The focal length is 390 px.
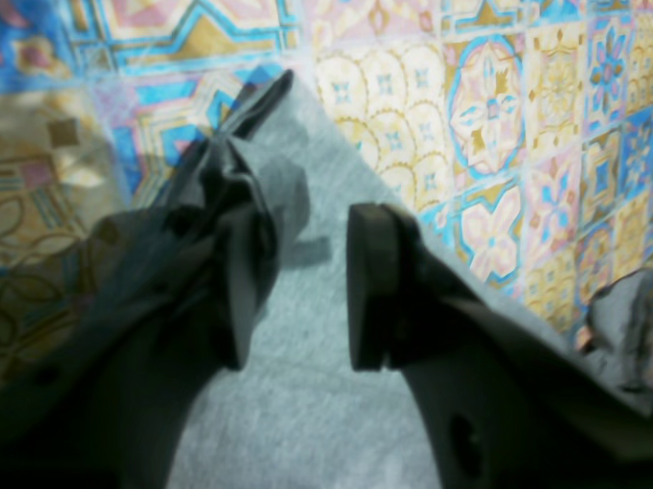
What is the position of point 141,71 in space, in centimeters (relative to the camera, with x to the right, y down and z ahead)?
(-6.3, -5.9, 13.1)

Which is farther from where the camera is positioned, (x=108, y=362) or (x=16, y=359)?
(x=16, y=359)

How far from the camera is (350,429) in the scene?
213mm

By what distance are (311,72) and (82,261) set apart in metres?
0.118

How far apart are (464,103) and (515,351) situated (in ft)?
0.674

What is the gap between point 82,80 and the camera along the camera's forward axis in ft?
0.400

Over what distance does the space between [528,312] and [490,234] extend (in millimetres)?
99

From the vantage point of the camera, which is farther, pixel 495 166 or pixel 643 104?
pixel 643 104

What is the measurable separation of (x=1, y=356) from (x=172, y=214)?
0.069 meters

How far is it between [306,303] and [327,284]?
0.044 feet

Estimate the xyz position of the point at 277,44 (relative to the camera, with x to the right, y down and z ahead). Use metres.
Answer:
(-0.020, -0.081, 0.160)

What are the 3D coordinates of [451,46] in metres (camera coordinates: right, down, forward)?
(0.070, -0.111, 0.221)

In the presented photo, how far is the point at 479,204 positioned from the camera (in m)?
0.261

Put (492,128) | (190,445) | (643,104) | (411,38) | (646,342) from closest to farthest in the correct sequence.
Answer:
(190,445) < (411,38) < (492,128) < (643,104) < (646,342)

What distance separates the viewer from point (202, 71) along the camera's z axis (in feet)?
0.470

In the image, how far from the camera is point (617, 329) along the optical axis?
1.546 feet

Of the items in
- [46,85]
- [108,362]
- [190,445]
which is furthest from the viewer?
[190,445]

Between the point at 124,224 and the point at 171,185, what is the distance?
0.021 m

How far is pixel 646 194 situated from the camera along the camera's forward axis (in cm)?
45.8

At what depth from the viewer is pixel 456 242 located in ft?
0.832

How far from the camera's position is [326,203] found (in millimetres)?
175

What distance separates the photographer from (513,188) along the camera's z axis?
0.284m

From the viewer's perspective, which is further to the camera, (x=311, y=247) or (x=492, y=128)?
(x=492, y=128)
